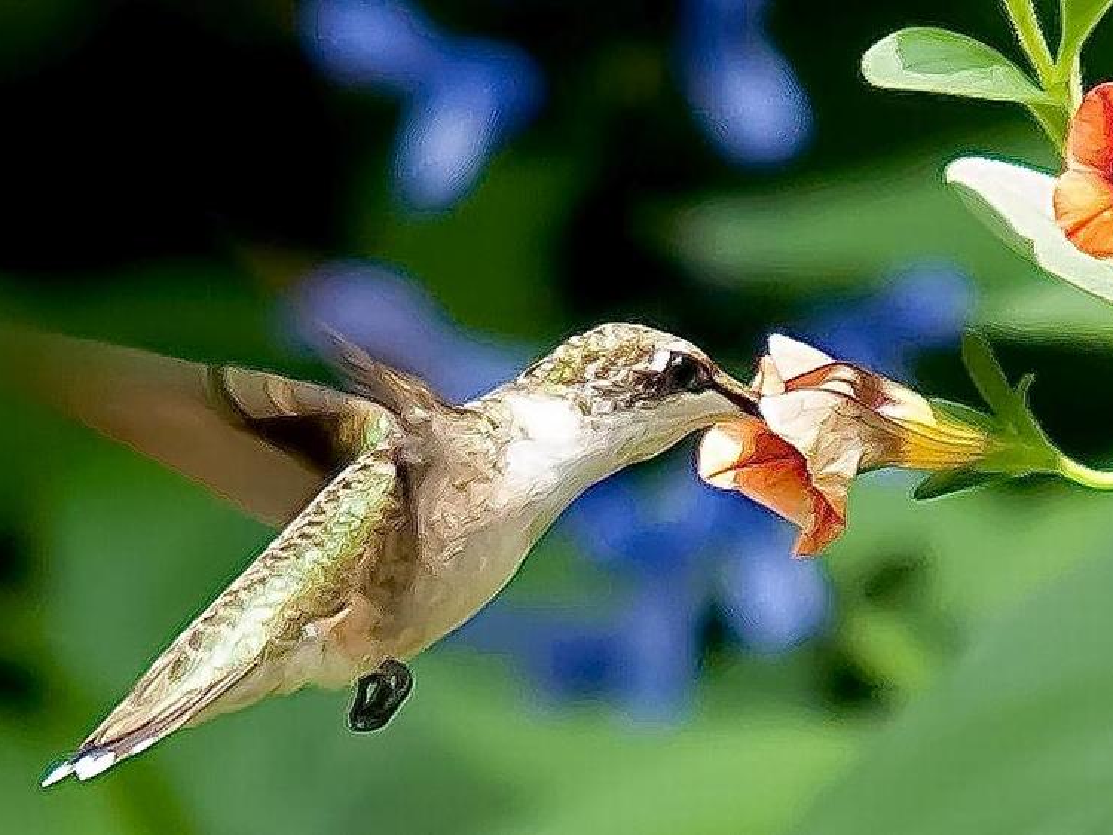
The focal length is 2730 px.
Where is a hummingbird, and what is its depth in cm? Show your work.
Position in the image: (364, 502)
Opposite edges: (43, 782), (727, 378)
Size in the image = sqrt((727 - 43)^2 + (782 - 378)^2) = 794 px
Real size ≈ 8.0 cm
Depth = focal length * real size / size in the image = 2730 * 8.0 / 794 = 27.5 cm
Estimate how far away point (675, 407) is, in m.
0.266
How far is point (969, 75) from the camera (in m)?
0.240
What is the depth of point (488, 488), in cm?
27.5
